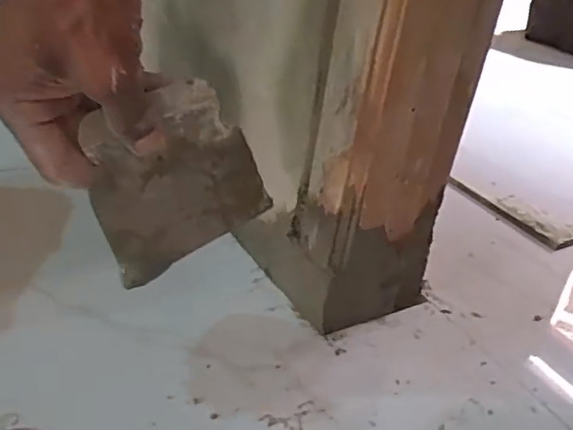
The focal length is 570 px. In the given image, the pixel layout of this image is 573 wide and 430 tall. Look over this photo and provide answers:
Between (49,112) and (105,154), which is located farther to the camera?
(105,154)

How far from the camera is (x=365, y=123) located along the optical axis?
0.384 meters

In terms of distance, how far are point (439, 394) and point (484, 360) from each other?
6.3cm

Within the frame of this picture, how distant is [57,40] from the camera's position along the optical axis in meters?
0.252

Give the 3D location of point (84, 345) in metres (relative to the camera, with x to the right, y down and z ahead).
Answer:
(-0.155, 0.100, 0.435)

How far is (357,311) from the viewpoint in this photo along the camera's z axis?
491 millimetres

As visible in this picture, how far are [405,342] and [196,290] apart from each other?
0.621 feet

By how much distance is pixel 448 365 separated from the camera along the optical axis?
467mm

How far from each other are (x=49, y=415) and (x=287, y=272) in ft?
0.722

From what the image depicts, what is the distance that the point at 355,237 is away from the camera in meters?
0.437

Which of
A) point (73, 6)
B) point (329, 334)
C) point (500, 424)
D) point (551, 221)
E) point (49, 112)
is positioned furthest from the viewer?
point (551, 221)

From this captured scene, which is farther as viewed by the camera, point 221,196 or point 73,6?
point 221,196

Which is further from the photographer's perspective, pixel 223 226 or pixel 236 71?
pixel 236 71

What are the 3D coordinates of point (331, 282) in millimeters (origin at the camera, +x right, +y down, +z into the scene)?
(36, 54, 453)

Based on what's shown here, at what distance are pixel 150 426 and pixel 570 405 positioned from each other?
31.9 cm

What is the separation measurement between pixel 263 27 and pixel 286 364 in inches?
10.75

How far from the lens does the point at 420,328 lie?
1.643ft

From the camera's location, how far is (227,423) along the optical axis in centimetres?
39.2

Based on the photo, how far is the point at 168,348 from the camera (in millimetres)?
445

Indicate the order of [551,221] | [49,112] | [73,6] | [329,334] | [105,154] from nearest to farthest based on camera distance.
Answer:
[73,6]
[49,112]
[105,154]
[329,334]
[551,221]

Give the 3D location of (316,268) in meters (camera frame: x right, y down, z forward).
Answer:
(0.025, 0.044, 0.463)

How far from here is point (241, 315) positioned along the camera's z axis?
487 millimetres

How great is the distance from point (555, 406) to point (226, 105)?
0.383 m
